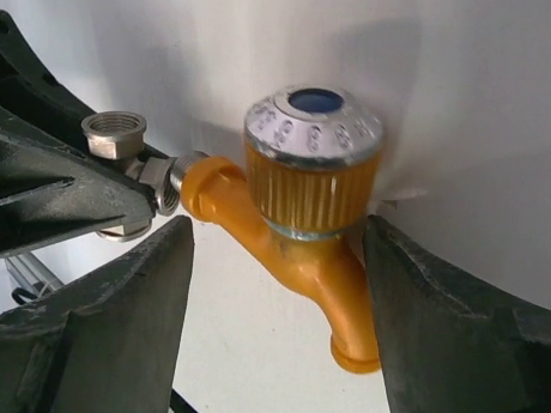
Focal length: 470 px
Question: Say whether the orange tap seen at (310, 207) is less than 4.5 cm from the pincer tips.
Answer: Yes.

